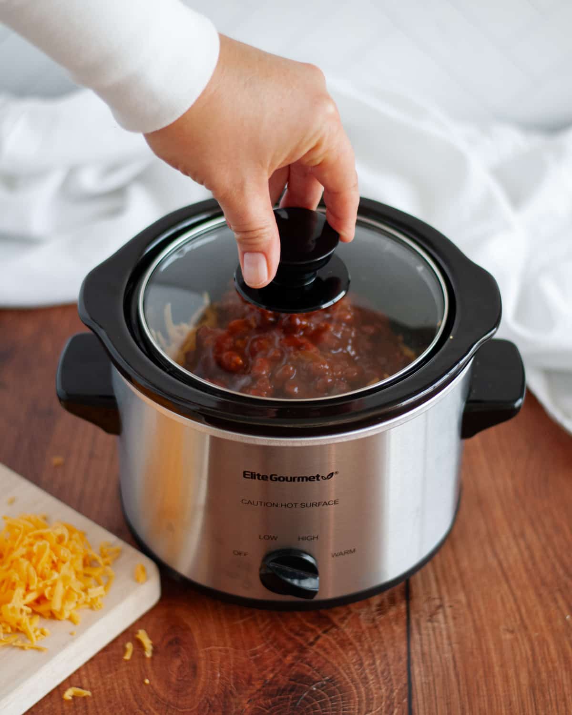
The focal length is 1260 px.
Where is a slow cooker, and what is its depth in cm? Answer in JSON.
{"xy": [290, 399], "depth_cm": 59.6}
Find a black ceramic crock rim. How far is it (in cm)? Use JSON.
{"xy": [290, 415], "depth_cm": 57.9}
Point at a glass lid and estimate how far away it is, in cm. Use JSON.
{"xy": [295, 340], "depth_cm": 63.1}
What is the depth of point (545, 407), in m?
0.80
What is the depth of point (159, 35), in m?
0.51
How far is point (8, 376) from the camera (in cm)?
82.2
